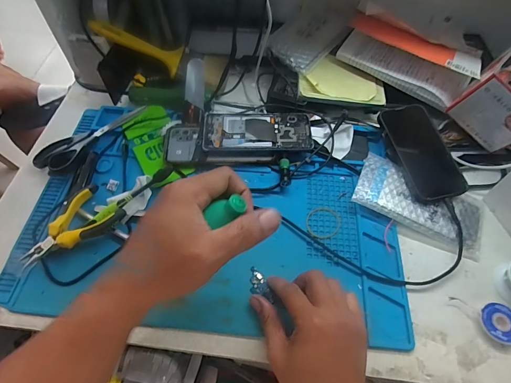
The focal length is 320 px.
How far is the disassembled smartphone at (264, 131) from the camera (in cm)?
47.6
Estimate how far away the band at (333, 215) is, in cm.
42.7
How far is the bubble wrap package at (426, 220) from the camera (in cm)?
43.8
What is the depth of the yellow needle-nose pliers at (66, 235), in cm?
39.7
